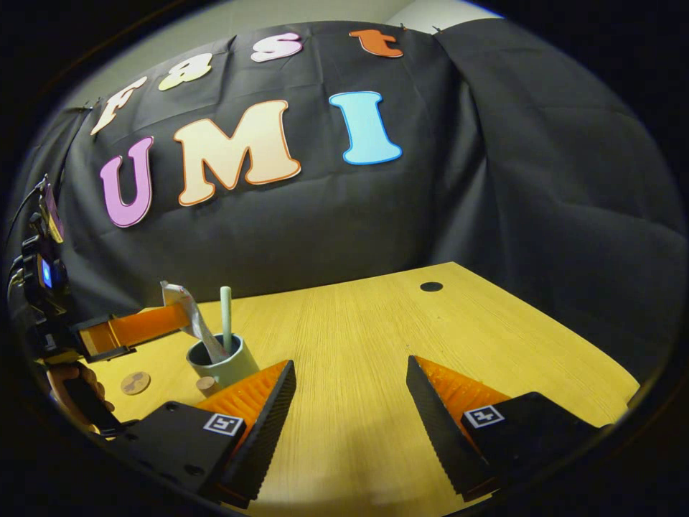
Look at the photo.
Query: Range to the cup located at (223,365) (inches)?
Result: The depth is 7 inches.
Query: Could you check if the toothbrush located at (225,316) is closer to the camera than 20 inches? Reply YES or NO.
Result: YES
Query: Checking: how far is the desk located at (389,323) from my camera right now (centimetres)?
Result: Depth: 37 centimetres.
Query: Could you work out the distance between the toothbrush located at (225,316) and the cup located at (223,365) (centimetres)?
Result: 9 centimetres
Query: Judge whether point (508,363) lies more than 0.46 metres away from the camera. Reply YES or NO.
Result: NO
